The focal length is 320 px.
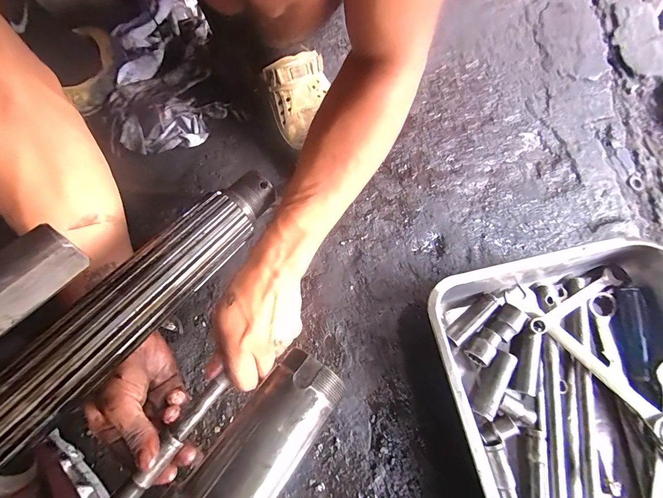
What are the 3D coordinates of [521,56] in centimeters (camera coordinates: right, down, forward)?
(32.4, -32.8, 55.0)

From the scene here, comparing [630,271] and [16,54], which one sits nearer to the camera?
[16,54]

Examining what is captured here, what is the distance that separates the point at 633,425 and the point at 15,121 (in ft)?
2.138

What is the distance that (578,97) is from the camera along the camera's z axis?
0.522 m

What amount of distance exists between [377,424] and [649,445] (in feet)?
0.923

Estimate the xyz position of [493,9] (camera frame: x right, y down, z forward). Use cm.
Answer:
(29.9, -44.3, 59.5)

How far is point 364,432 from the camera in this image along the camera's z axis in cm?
37.5

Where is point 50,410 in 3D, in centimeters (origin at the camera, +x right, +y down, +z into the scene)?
(-19.6, 11.2, 22.5)

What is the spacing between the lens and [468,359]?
0.399 metres

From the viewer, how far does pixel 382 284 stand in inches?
17.22

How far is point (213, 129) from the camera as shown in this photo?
1.723 feet

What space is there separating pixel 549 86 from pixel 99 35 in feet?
2.376

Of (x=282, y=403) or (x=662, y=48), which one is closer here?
(x=282, y=403)

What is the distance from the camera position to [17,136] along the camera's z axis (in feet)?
0.844

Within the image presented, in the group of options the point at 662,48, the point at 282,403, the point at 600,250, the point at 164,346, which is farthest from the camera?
the point at 662,48

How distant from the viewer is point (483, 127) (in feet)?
1.687

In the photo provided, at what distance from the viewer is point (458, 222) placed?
46.4 centimetres

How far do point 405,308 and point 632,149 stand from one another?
1.433 feet

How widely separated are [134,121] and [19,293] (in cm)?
48.0

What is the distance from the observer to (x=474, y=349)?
0.380 metres

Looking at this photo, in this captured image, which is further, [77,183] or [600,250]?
[600,250]

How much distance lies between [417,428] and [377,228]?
257mm

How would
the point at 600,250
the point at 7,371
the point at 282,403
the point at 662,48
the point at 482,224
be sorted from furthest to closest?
1. the point at 662,48
2. the point at 482,224
3. the point at 600,250
4. the point at 7,371
5. the point at 282,403
